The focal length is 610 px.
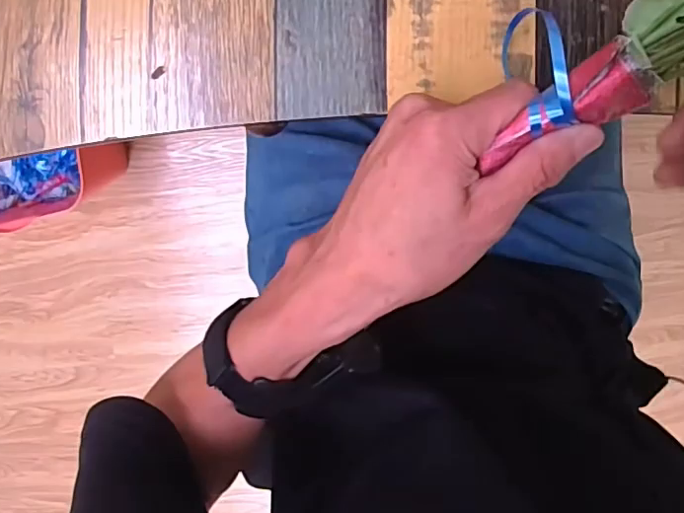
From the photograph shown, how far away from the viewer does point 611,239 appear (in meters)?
0.508

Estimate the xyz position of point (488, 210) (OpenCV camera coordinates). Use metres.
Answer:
(0.060, -0.019, 0.245)

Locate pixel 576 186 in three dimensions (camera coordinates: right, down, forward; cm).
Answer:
(21.5, -6.6, 53.4)

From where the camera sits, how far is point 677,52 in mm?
195

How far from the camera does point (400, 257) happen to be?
0.249m

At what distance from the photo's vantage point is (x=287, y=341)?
0.281 meters

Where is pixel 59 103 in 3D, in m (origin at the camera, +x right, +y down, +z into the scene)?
(-0.159, -0.080, 0.300)

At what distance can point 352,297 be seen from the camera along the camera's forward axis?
0.868 ft

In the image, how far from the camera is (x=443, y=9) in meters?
0.294

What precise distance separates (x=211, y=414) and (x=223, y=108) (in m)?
0.158

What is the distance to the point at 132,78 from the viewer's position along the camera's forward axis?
0.982 ft

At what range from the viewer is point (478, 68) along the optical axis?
300 mm

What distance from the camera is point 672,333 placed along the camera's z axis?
3.728ft
